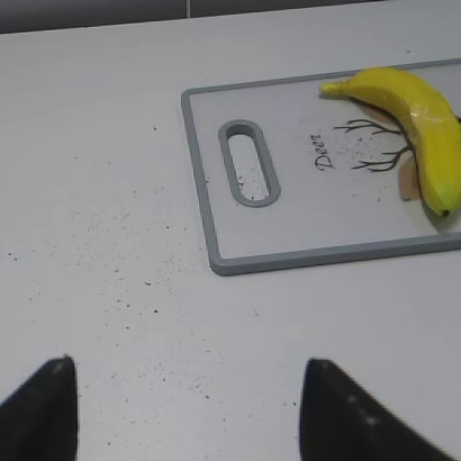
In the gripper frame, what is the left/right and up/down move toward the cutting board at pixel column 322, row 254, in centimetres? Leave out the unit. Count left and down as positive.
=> [-10.3, 7.2]
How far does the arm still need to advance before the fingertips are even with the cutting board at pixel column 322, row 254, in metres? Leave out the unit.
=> 0.284
